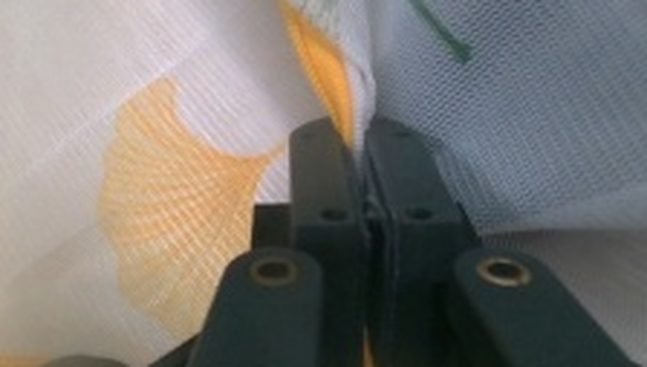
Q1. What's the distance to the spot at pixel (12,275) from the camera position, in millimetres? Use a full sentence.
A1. The range from the camera to the spot at pixel (12,275) is 145 mm.

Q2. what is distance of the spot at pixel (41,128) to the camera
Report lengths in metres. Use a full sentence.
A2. From the viewpoint of this photo, the spot at pixel (41,128) is 0.155 m away.

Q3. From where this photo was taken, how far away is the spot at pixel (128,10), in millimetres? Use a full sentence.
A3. The range from the camera to the spot at pixel (128,10) is 158 mm.

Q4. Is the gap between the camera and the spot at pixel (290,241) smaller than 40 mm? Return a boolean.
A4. False

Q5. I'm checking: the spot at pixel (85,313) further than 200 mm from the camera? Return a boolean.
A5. False

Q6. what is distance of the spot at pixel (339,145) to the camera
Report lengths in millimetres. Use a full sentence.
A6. The estimated depth of the spot at pixel (339,145) from the camera is 101 mm.

